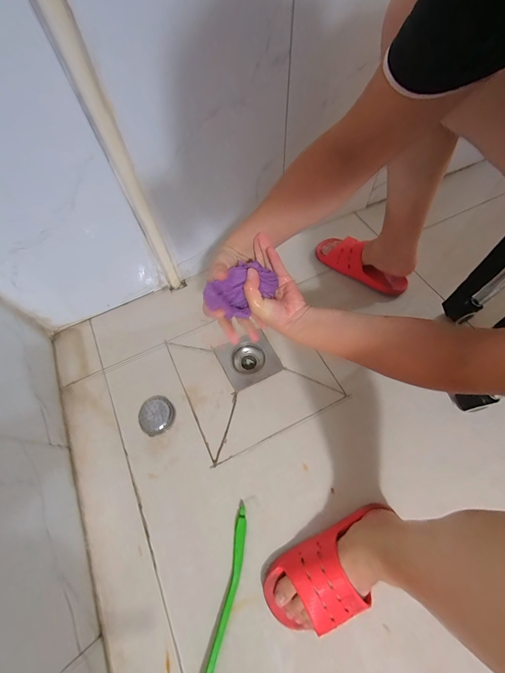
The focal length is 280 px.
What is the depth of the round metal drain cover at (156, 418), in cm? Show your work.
Edges: (156, 395), (156, 435)
Real size ≈ 8.4 cm
Apparent size = 435 - 395 = 40 px
Distance from the camera = focal length * real size / apparent size = 280 * 8.4 / 40 = 58.8 cm
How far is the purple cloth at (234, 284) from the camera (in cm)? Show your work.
Edges: (210, 311), (273, 271)
Real size ≈ 10.9 cm
Apparent size = sqrt((273 - 210)^2 + (311 - 271)^2) = 75 px
Distance from the camera = focal length * real size / apparent size = 280 * 10.9 / 75 = 40.7 cm
